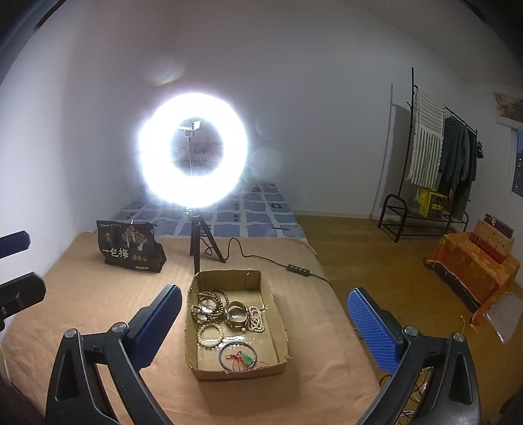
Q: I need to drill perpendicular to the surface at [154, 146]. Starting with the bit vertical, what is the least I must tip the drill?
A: 78°.
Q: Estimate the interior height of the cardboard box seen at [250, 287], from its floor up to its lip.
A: 57 millimetres.
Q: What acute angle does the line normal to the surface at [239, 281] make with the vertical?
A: 83°.
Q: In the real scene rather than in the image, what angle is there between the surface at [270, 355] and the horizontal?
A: 2°.
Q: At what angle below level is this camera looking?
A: 20°.
